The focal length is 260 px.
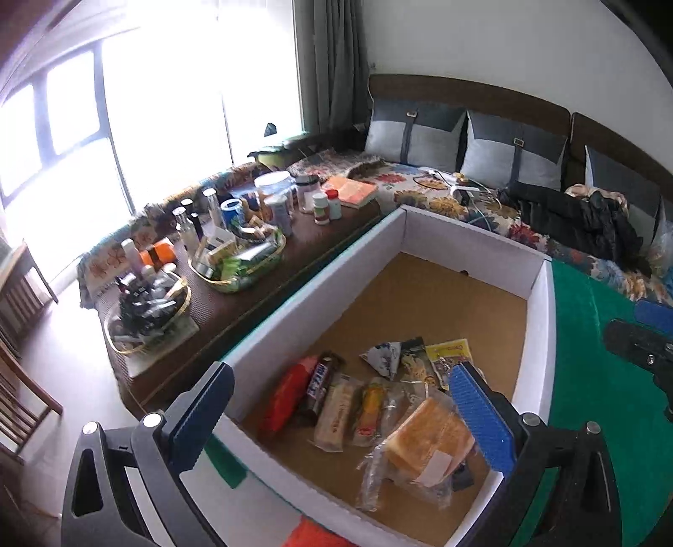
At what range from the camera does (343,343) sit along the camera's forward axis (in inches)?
14.62

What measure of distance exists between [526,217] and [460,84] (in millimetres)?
901

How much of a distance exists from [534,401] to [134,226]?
1274 mm

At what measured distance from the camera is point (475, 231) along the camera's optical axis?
416 mm

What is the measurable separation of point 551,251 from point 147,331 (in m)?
1.207

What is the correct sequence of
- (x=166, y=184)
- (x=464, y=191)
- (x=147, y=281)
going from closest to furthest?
(x=147, y=281), (x=464, y=191), (x=166, y=184)

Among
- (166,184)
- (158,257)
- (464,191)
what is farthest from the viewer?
(166,184)

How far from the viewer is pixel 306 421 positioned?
0.281 metres

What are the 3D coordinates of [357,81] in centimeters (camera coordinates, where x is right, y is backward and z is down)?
(13.4, -141.8, -131.6)

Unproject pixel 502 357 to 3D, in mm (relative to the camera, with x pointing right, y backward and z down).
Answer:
(255, -324, 125)

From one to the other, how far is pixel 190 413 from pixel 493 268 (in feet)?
1.643

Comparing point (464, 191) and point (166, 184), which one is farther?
point (166, 184)

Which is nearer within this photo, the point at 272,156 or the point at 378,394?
the point at 378,394

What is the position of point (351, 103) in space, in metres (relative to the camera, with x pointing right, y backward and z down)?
(0.095, -1.495, -1.163)

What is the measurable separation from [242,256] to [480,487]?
2.074 ft

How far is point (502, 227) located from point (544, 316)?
2.121ft

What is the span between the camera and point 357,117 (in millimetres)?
1550

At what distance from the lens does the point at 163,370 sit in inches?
17.01

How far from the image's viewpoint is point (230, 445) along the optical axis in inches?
6.79

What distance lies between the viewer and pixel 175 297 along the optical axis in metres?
0.520

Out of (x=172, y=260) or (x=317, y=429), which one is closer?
(x=317, y=429)

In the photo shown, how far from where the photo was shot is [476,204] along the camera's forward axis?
3.002 feet

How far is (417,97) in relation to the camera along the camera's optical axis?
4.059ft
